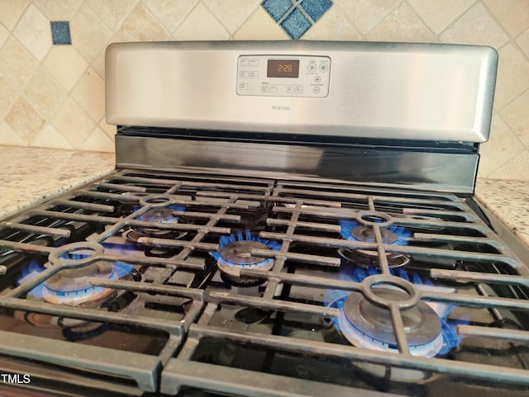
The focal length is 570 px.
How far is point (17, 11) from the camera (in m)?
1.260
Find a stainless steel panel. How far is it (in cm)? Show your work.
Position in the image: (347, 106)
Edge pixels: (106, 83), (493, 93)
Size in pixels = √((493 - 106)² + (93 - 83)²) = 387 px
Actual size ≈ 69.1 cm
Depth = focal length × actual size / size in pixels = 570 × 69.1 / 387 = 101.8 cm
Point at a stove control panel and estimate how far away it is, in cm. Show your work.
Position in the image: (283, 76)
Edge pixels: (237, 75), (328, 76)
Size in pixels = √((328 - 237)² + (76 - 75)²) = 91 px
Actual size ≈ 16.4 cm
Depth = focal length × actual size / size in pixels = 570 × 16.4 / 91 = 102.7 cm
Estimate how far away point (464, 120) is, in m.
0.975
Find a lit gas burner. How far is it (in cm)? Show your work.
Position in the image: (76, 276)
Edge pixels: (20, 283), (131, 267)
Size in pixels = √((131 - 20)² + (283 - 267)²) = 112 px
Actual size ≈ 14.3 cm
Depth = focal length × actual size / size in pixels = 570 × 14.3 / 112 = 72.8 cm
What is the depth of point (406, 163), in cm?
103.7
